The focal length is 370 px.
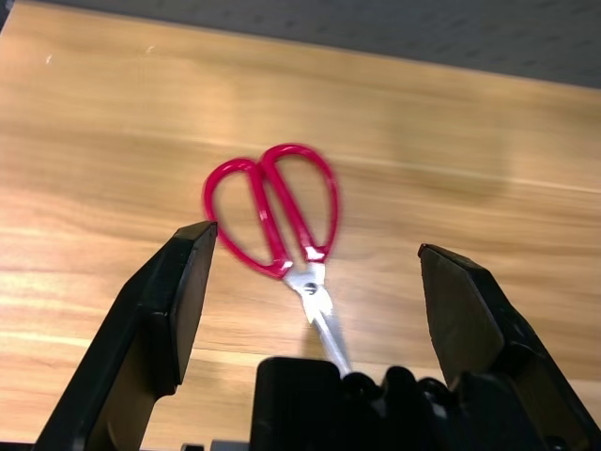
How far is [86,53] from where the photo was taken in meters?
0.283

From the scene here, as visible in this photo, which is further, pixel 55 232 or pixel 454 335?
pixel 55 232

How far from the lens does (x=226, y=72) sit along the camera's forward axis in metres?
0.284

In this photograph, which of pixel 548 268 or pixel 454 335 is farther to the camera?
pixel 548 268

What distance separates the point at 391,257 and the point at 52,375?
0.694ft

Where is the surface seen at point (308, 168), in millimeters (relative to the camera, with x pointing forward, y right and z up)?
(260, 6, 41)

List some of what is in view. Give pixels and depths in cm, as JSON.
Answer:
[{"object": "scissors", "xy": [277, 220], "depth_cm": 24.5}]

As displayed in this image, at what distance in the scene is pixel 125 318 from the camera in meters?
0.073

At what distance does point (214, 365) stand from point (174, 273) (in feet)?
0.481

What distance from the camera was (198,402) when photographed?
20.7 cm

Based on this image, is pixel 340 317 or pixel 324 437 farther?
pixel 340 317

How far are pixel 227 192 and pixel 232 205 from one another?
10mm

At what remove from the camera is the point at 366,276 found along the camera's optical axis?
237 mm

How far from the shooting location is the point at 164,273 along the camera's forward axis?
86 mm

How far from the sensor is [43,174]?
0.816ft

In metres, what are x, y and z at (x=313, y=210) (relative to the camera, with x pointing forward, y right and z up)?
(0.250, 0.009, 0.011)

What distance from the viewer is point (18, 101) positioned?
266 mm

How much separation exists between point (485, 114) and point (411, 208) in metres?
0.105
